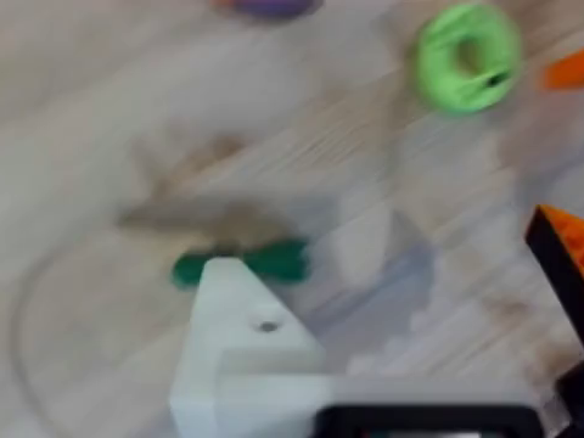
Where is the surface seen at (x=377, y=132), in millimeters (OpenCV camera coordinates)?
(75, -76, 384)

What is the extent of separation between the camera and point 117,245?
0.34 meters

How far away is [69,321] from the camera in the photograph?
0.33 metres

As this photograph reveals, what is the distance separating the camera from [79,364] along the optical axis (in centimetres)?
32.6

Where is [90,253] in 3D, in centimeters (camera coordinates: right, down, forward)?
(-14.8, 2.6, 33.7)

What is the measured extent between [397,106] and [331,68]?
6.7 centimetres

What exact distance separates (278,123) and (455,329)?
0.23 metres

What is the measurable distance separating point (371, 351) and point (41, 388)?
243 millimetres

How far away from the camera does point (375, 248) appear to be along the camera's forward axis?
1.220 ft

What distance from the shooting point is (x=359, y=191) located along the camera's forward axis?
375mm

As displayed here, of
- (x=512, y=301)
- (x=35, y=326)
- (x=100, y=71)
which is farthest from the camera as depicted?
(x=512, y=301)

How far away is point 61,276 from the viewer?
33.2cm

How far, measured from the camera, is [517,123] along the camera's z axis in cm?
40.7

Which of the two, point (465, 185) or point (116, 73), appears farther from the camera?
point (465, 185)

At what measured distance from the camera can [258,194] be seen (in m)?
0.36

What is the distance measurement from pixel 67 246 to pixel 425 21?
0.36 meters

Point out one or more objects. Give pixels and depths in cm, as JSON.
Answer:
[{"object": "dark-green vegetable", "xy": [278, 260], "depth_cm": 34.8}]

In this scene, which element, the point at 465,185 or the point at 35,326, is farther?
the point at 465,185
